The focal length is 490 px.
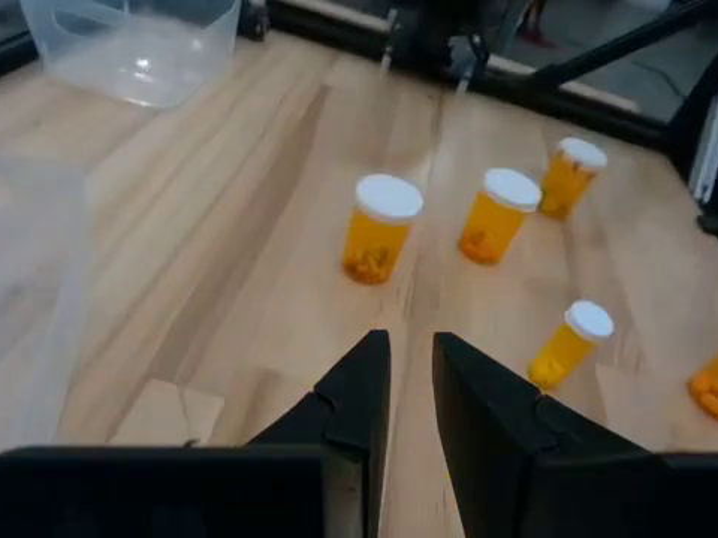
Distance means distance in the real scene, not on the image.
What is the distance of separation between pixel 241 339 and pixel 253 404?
0.042 m

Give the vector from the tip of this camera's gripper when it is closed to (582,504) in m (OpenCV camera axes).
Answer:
(0.008, 0.002, -0.064)

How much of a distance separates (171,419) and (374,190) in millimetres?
177

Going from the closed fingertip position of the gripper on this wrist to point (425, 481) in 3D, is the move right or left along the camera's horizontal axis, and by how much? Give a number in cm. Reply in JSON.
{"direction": "right", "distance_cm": 2.1}

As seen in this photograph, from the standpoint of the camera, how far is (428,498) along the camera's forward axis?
24.1cm

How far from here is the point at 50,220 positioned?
0.310 m

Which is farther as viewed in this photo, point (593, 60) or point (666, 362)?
point (593, 60)

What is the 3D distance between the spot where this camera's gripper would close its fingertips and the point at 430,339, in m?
0.214

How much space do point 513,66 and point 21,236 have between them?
0.634 metres

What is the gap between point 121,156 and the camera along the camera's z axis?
1.244ft

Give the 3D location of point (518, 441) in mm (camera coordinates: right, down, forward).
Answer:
(20, 22, 60)

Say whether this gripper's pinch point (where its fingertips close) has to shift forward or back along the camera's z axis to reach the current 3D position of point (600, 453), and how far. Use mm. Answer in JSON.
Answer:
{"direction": "back", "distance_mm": 53}

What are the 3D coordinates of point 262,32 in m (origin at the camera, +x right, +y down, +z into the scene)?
(-0.120, -0.296, 0.607)

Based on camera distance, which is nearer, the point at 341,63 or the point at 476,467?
the point at 476,467

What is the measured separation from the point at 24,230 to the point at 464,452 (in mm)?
316

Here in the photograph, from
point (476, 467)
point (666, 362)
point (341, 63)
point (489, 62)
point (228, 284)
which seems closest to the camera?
point (476, 467)

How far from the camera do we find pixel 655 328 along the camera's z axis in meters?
0.387

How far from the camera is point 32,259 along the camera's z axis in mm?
286

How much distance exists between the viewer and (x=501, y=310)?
0.358 m

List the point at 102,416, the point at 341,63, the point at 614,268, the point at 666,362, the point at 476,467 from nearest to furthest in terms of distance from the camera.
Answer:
the point at 476,467
the point at 102,416
the point at 666,362
the point at 614,268
the point at 341,63

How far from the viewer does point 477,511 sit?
75 mm

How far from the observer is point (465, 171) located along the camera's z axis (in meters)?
0.495

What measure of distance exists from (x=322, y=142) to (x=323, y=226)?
125 millimetres

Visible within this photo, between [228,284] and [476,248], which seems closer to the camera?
[228,284]

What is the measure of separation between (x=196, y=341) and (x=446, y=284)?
0.182 m

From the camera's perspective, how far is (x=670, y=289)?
0.434 meters

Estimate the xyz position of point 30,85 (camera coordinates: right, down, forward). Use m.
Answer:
(-0.286, -0.160, 0.427)
